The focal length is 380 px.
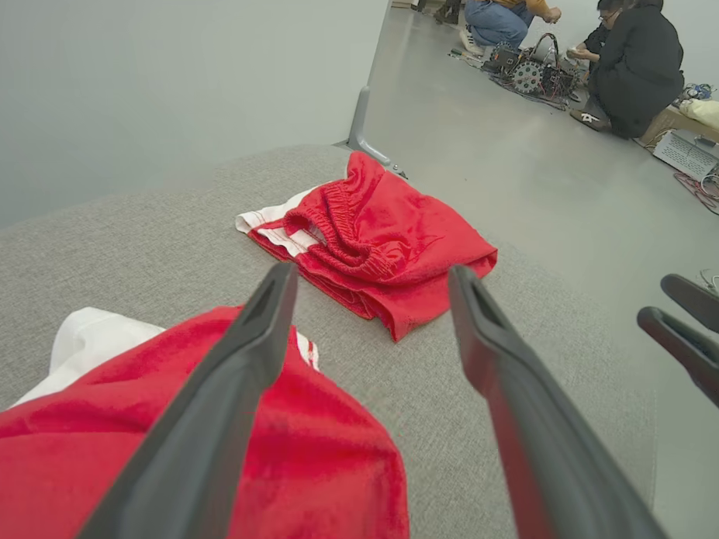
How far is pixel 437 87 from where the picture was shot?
2049mm

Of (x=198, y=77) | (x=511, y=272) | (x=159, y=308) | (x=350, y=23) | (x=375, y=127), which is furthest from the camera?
(x=375, y=127)

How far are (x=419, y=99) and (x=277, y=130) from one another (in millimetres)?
1190

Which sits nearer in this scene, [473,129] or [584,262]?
[584,262]

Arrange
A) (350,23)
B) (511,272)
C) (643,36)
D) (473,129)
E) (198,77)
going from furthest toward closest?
1. (643,36)
2. (473,129)
3. (350,23)
4. (198,77)
5. (511,272)

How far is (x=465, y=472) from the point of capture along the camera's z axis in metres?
0.217

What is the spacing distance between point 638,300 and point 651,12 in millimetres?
1799

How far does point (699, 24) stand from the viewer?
2.261m

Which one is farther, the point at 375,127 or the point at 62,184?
the point at 375,127

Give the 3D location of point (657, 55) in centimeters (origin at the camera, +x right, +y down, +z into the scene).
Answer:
(159.6, -114.8, 191.9)

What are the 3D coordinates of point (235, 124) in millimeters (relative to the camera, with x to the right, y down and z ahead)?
(-249, -292, 748)

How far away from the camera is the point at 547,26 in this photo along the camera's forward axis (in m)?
2.580

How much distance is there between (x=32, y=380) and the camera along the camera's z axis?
187 millimetres

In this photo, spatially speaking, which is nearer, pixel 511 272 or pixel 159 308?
pixel 159 308

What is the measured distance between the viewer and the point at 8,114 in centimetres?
44.5

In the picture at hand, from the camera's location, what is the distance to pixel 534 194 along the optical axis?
4.625 ft

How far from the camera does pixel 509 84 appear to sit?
7.966 feet

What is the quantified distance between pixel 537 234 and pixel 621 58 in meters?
1.601

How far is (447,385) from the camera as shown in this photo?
0.255m

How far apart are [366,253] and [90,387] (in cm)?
17.6

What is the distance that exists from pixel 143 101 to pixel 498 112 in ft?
6.229

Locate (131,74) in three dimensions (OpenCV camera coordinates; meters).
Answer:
(-0.335, -0.287, 0.535)

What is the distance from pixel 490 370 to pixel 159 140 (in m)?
0.713
